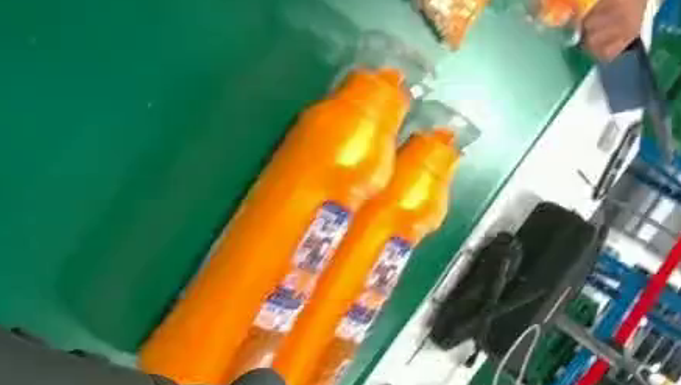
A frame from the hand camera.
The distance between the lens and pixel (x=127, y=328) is 47 centimetres.
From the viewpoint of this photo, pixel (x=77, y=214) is 39 centimetres away.
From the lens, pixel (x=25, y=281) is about 38 centimetres away.
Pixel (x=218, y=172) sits 46 centimetres from the camera.
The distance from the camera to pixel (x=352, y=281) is 56 centimetres.
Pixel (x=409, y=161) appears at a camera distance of 57 centimetres.
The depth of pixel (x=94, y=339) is 45 centimetres.
